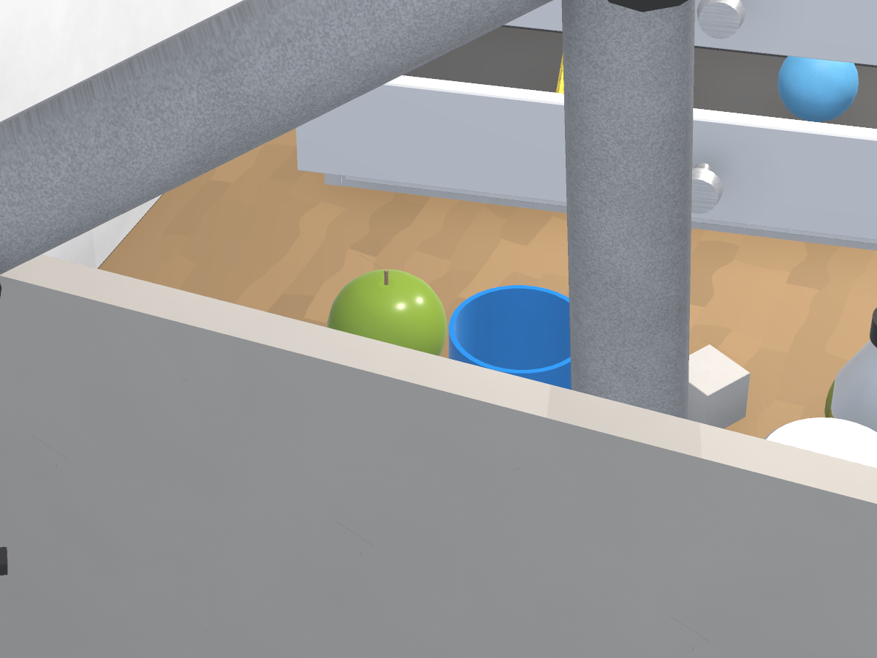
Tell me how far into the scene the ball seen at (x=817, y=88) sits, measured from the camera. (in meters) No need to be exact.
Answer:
approx. 1.4 m
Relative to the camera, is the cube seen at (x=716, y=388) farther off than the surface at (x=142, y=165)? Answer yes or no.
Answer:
yes
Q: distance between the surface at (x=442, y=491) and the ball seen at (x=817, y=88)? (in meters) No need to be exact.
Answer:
approx. 0.6 m
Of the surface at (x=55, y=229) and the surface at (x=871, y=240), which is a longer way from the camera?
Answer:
the surface at (x=871, y=240)
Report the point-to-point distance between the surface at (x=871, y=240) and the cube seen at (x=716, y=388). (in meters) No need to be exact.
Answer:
approx. 0.2 m
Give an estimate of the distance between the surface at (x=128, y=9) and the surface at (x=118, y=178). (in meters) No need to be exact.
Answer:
approx. 0.6 m
